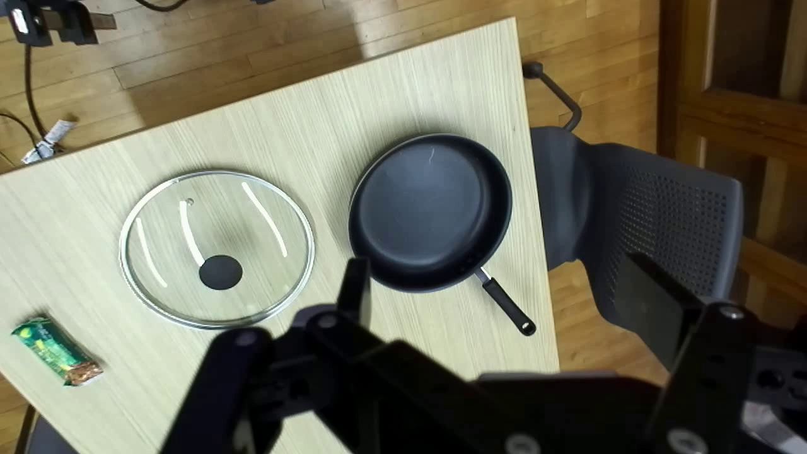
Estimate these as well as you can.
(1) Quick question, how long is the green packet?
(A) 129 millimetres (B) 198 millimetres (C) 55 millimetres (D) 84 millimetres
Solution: (A) 129 millimetres
